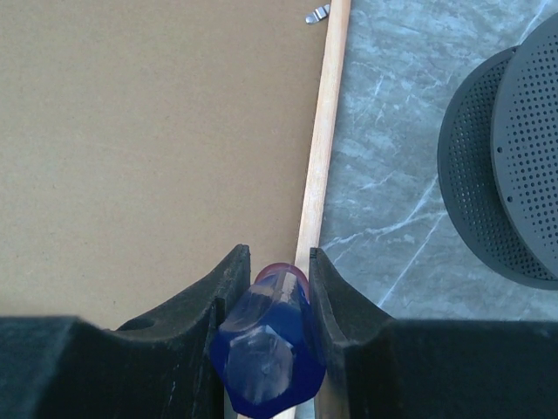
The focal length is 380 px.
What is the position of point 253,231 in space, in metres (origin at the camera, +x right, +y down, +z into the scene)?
(-0.017, 0.015, 0.259)

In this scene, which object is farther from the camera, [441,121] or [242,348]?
[441,121]

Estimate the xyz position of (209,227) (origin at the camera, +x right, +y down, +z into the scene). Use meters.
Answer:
(-0.046, 0.012, 0.256)

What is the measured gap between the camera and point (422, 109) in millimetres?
285

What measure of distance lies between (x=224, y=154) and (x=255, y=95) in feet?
0.160

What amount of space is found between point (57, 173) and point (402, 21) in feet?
0.888

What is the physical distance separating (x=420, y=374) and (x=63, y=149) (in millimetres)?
272

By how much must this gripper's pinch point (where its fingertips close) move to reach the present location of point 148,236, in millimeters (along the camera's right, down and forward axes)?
(-86, 0, 102)

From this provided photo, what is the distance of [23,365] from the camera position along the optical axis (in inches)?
1.28

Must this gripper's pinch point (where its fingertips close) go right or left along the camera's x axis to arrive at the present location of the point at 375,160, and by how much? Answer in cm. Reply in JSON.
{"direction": "right", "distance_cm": 7.2}

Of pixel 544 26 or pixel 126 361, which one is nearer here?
pixel 126 361

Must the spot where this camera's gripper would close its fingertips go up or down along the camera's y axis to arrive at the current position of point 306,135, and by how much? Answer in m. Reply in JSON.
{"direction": "up", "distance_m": 0.071}

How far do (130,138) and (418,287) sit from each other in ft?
0.755

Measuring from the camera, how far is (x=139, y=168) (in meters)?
0.255

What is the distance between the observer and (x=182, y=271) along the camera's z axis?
0.829 feet

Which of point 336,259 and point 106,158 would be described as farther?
point 336,259

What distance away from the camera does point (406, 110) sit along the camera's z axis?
0.284 metres

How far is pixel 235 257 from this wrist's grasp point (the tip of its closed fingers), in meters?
0.025

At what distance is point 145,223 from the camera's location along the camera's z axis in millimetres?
252

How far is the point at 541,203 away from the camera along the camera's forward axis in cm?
22.0

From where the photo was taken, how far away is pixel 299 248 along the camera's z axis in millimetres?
252

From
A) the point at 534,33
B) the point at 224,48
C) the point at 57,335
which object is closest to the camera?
the point at 57,335

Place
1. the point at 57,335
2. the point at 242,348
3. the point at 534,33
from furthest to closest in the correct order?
the point at 534,33, the point at 242,348, the point at 57,335

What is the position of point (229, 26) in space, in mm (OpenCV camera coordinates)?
(-35, -131, 271)

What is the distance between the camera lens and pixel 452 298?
281mm

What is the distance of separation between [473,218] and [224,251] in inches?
7.42

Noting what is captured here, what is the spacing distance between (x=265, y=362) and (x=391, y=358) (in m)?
0.055
